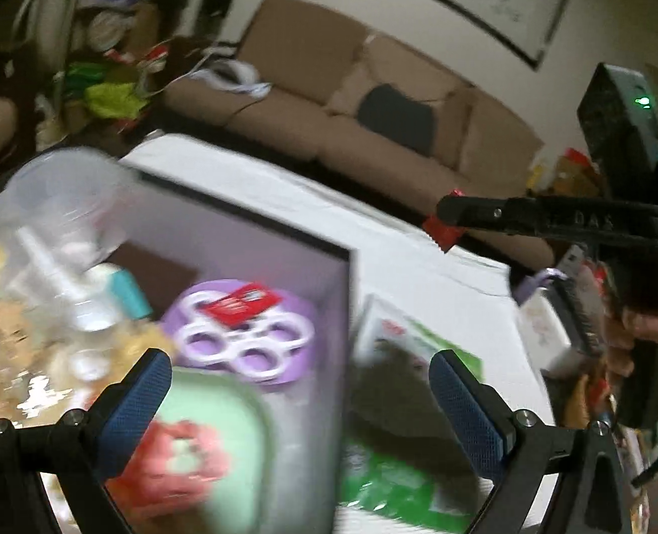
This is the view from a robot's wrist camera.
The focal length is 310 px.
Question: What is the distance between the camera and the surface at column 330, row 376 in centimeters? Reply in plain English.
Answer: Close to 19.8 cm.

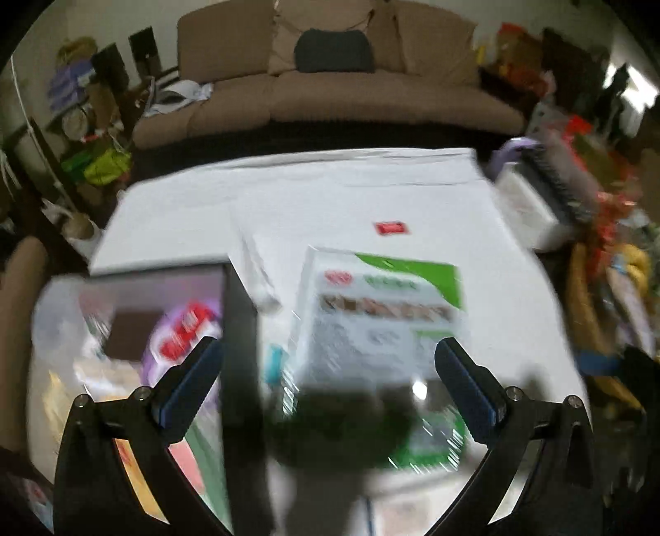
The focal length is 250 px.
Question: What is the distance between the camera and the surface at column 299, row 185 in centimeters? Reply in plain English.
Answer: Close to 46.2 cm.

